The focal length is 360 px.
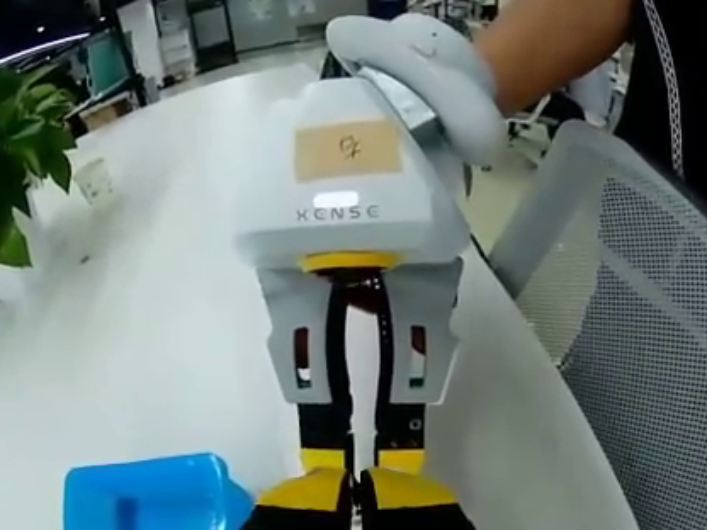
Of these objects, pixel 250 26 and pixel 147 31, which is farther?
pixel 250 26

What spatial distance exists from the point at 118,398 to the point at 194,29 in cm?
664.5

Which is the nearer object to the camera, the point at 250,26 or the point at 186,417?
the point at 186,417

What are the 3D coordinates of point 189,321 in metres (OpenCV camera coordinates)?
(-0.152, 0.050, 0.306)

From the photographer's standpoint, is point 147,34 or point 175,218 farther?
point 147,34

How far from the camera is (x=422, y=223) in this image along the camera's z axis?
0.265 feet

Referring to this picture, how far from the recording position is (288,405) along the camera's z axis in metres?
0.236

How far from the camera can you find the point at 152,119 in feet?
3.300

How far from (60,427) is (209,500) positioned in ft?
0.598

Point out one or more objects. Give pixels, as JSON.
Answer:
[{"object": "mesh office chair", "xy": [670, 408]}]

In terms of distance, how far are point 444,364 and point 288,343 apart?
0.223 feet

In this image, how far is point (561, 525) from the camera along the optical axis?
5.84 inches

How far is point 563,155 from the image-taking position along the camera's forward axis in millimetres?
250

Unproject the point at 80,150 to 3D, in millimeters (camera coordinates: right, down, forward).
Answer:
(-979, -451, 979)

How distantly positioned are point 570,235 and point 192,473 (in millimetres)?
333

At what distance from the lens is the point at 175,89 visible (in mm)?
4587

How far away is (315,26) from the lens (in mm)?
5052

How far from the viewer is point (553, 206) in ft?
0.895
